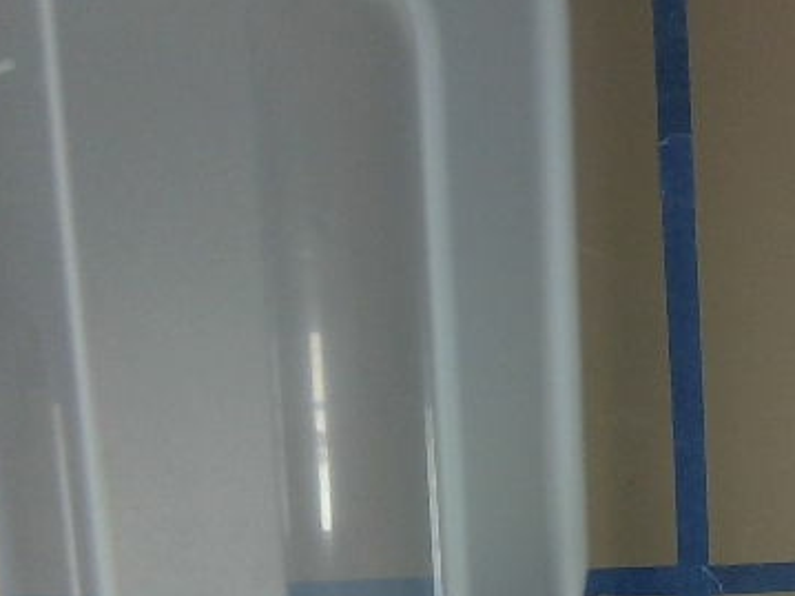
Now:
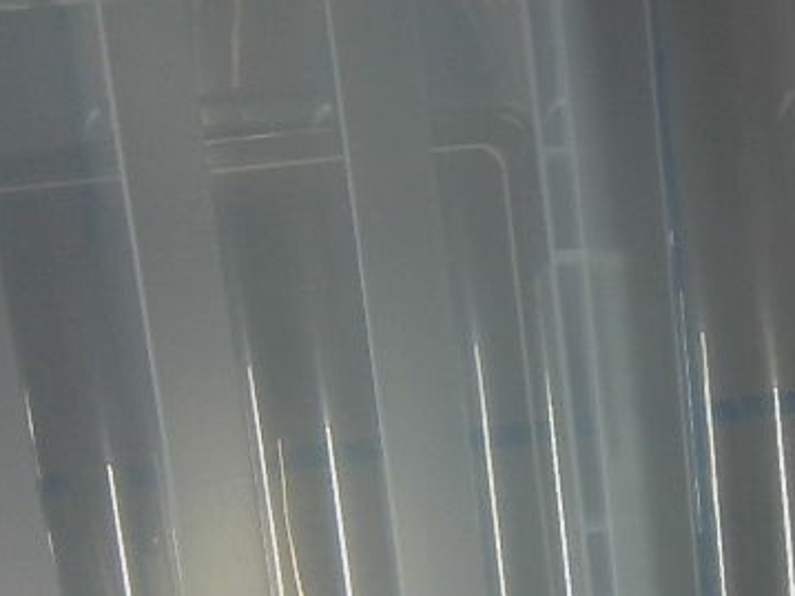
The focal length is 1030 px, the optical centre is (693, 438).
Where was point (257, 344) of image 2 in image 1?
out of view
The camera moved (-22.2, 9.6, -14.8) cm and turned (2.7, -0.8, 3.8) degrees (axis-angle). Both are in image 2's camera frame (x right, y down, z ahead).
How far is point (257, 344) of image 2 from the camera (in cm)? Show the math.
In image 1: out of view, so can't triangulate
Depth by eye ≈ 45.0 cm
